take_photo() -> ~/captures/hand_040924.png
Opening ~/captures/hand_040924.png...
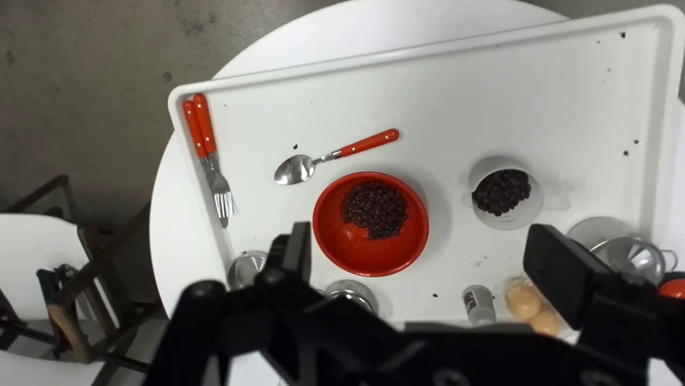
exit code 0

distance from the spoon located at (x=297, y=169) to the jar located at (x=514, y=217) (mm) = 332
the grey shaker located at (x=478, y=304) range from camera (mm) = 600
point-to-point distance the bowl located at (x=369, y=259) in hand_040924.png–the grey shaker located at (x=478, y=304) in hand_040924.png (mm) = 180
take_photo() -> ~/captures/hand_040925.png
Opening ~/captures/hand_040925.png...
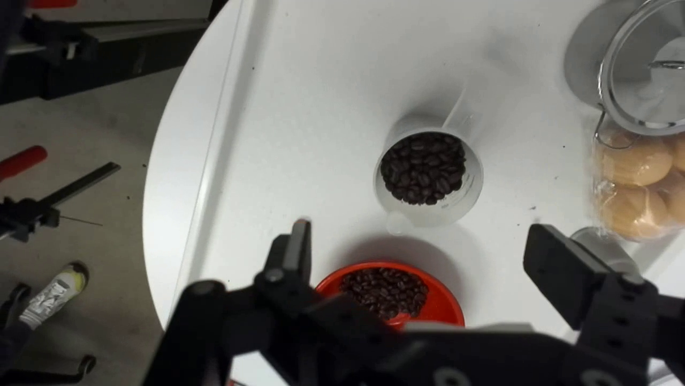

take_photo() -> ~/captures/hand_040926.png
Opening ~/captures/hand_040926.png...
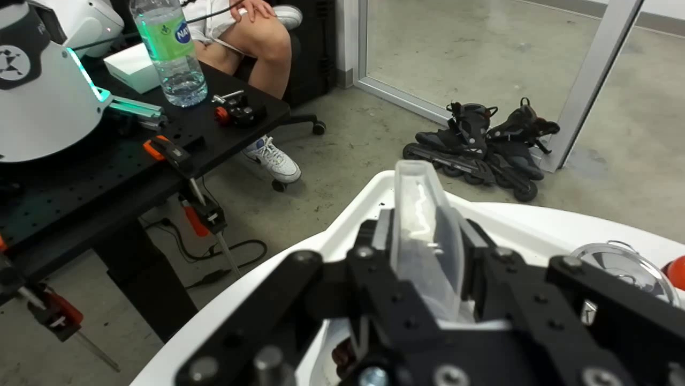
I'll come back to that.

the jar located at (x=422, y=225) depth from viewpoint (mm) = 169
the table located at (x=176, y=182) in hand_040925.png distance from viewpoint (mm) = 436
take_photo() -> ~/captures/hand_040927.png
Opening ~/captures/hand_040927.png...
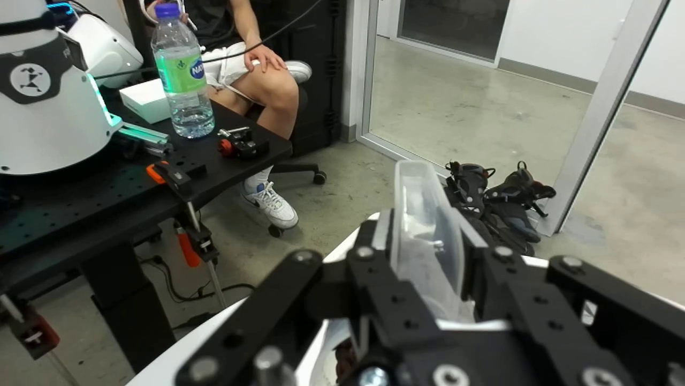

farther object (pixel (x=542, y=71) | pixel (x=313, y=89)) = pixel (x=542, y=71)
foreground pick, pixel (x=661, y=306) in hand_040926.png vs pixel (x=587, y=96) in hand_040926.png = pixel (x=661, y=306) in hand_040926.png
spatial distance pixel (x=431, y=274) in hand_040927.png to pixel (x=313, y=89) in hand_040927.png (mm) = 1972
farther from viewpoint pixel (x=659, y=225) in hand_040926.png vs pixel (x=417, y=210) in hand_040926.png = pixel (x=659, y=225) in hand_040926.png
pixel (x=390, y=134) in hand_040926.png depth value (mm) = 2002
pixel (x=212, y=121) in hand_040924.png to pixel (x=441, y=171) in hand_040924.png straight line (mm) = 359
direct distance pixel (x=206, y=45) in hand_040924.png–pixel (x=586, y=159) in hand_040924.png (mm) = 1295
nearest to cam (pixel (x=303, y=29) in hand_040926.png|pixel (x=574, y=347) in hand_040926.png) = pixel (x=574, y=347) in hand_040926.png
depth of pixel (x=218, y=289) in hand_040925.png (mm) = 105
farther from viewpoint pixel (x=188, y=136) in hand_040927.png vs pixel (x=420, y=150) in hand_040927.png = pixel (x=420, y=150) in hand_040927.png
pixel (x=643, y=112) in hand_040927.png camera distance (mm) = 2929
